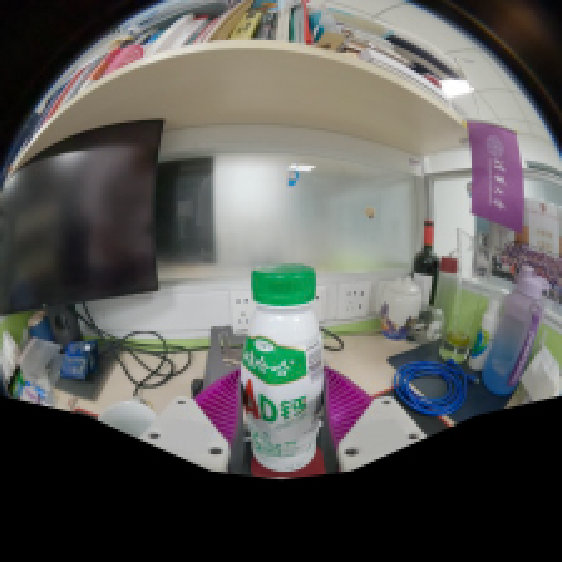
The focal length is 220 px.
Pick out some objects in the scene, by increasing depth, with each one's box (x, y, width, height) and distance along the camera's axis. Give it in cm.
white cup: [98, 401, 58, 36], 14.3 cm
black cable: [78, 304, 130, 92], 35.6 cm
white ceramic jar: [381, 276, 41, 63], 41.1 cm
dark wine bottle: [414, 221, 25, 83], 45.4 cm

